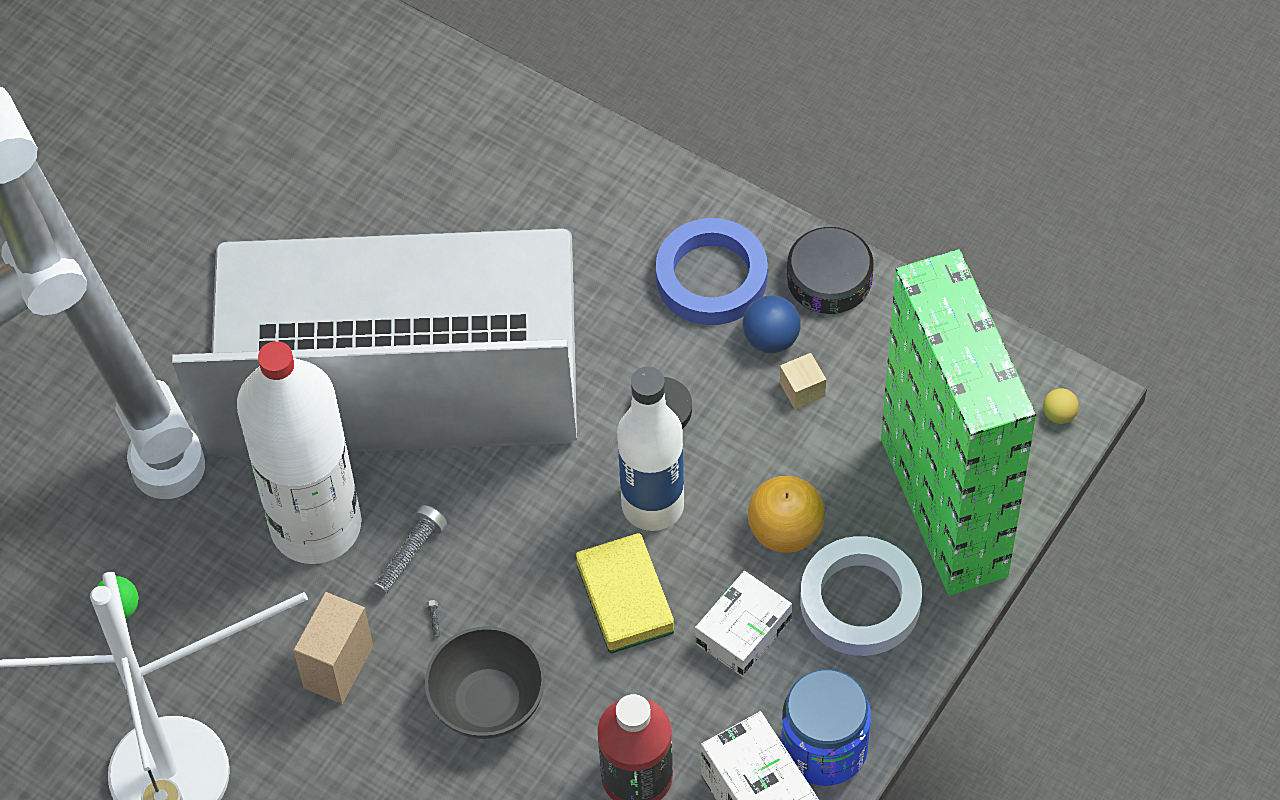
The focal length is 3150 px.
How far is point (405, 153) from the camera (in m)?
3.22
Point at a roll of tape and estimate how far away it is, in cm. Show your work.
Position in the image: (873, 558)
Edges: (801, 596), (921, 596)
Span in pixels = 921 - 801 = 120 px
True span ≈ 11.1 cm
Distance = focal length · true span / span in pixels = 3150 · 11.1 / 120 = 291.4 cm
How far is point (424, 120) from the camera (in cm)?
324.4
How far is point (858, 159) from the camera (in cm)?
398.0
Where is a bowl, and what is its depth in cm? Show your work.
Position in the image: (484, 682)
Edges: (432, 656), (536, 707)
Span in pixels = √((536 - 432)² + (707 - 656)²) = 116 px
True span ≈ 10.7 cm
Distance = focal length · true span / span in pixels = 3150 · 10.7 / 116 = 290.6 cm
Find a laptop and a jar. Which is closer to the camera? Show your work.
Laptop: at (400, 311), depth ≈ 311.4 cm
Jar: at (826, 726), depth ≈ 279.1 cm
Comparison: 279.1 < 311.4
Answer: jar
